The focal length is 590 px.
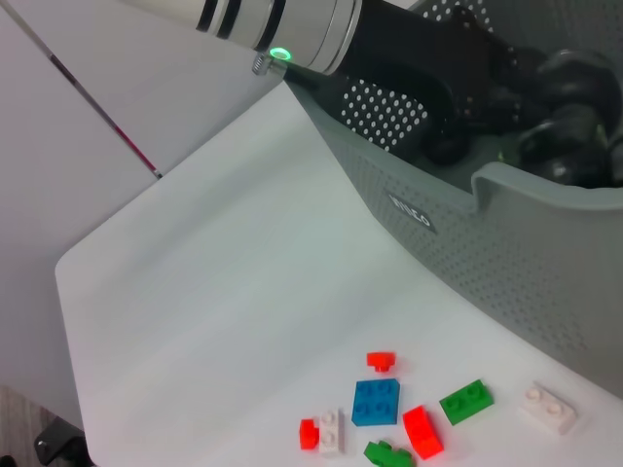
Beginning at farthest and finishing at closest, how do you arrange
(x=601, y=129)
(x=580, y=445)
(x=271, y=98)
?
(x=271, y=98), (x=601, y=129), (x=580, y=445)

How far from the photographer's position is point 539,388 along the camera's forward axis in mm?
371

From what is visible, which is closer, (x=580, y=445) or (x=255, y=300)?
(x=580, y=445)

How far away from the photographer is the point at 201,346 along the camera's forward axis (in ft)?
1.85

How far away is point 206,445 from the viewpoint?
0.48m

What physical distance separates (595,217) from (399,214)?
0.693ft

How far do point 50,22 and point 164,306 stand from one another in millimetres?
364

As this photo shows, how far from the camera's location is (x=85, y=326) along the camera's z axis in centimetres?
68.5

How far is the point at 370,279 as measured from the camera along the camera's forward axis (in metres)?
0.51

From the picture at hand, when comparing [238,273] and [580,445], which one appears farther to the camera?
[238,273]

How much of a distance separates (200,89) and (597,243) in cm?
67.3

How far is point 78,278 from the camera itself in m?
0.76

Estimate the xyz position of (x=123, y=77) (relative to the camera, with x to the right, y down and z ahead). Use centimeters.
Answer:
(-25.0, -20.5, 76.3)

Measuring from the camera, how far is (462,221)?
325 millimetres

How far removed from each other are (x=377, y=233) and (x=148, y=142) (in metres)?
0.42

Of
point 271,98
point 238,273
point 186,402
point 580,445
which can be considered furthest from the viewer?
point 271,98

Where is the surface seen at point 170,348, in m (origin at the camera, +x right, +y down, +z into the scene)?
(-0.145, 0.111, 0.584)

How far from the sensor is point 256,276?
0.59 meters

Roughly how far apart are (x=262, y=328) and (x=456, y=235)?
24.5 centimetres

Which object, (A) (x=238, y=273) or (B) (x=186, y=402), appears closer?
(B) (x=186, y=402)

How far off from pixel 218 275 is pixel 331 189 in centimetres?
15.1

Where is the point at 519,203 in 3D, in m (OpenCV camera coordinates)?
(0.087, -0.014, 0.255)

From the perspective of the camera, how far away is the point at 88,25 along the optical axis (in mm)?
715
